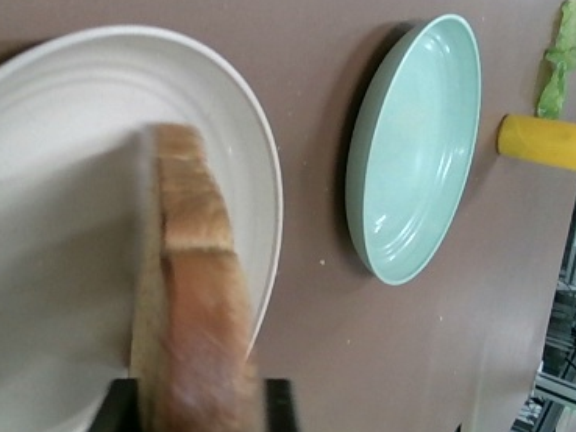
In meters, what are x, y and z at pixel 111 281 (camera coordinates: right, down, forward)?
(-0.073, 0.027, 0.245)

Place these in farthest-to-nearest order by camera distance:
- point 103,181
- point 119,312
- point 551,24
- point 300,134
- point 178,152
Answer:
point 551,24
point 300,134
point 119,312
point 103,181
point 178,152

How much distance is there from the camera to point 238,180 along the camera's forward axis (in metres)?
0.29

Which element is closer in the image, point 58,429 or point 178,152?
point 178,152

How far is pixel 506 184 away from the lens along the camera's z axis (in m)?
0.79

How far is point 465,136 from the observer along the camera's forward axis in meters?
0.54

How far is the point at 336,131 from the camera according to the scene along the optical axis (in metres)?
0.39

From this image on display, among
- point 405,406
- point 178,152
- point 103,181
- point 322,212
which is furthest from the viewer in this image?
point 405,406

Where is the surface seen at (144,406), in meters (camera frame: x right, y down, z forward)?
(-0.035, 0.047, 0.149)

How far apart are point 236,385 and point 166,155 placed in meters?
0.09

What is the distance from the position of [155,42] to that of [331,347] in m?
0.31

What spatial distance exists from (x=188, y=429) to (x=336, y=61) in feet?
0.92

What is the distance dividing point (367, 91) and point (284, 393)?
10.93 inches

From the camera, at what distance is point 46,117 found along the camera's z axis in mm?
199

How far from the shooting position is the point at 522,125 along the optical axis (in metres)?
0.69

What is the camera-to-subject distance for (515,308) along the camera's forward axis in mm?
1059

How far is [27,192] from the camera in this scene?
201 mm

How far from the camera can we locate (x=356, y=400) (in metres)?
0.54

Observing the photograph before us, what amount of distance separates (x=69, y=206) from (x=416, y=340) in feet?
1.59

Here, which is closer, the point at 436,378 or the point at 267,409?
the point at 267,409

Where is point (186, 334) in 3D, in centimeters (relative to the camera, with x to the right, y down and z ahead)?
(-2.4, 2.7, 13.9)

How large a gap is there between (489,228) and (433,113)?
0.33 meters

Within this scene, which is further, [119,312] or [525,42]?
[525,42]
